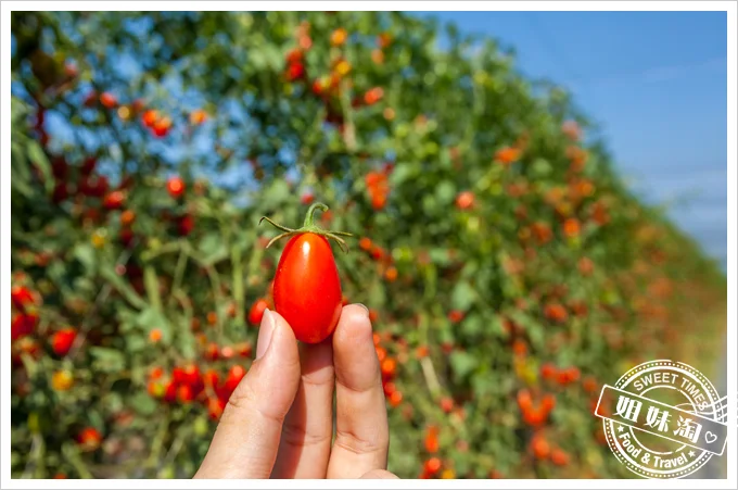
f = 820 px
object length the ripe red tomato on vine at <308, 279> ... 4cm
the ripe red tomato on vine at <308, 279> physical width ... 2cm
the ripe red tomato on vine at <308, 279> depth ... 27cm
